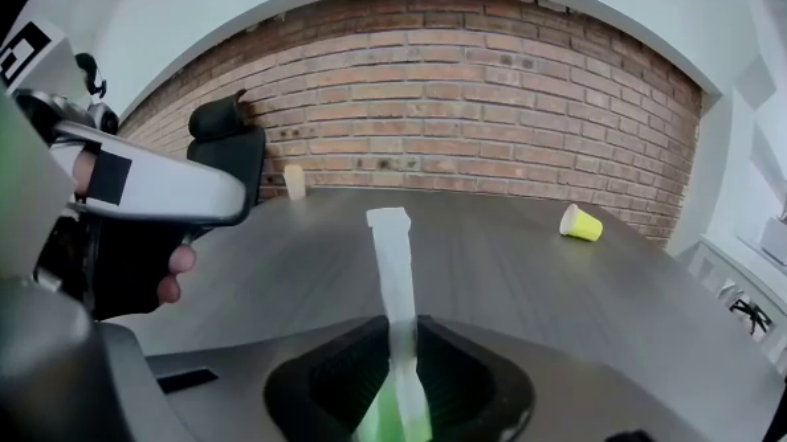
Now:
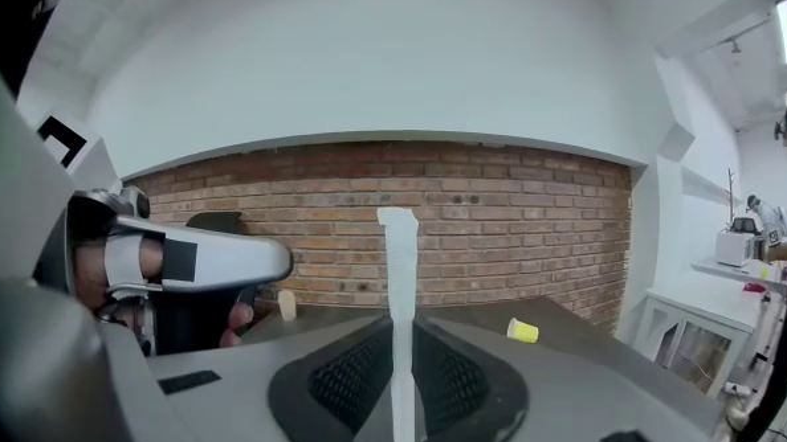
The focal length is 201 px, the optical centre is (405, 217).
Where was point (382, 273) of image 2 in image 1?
[407, 147]
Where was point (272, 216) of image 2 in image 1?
[280, 89]
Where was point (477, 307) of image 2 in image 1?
[520, 199]
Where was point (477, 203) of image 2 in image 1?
[531, 69]
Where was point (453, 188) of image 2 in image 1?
[501, 46]
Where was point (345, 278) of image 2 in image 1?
[362, 153]
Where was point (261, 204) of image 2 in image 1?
[269, 79]
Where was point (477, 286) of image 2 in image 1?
[522, 175]
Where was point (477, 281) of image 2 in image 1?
[523, 168]
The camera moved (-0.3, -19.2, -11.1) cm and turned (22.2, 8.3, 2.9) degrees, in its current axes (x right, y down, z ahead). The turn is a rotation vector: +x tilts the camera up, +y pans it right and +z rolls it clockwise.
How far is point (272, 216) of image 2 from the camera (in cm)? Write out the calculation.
Match in image 1: (280, 89)
Lens distortion: too large to triangulate
Estimated depth: about 75.9 cm
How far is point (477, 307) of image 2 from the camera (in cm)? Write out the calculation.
Match in image 1: (520, 199)
Lens distortion: too large to triangulate
Estimated depth: about 73.4 cm
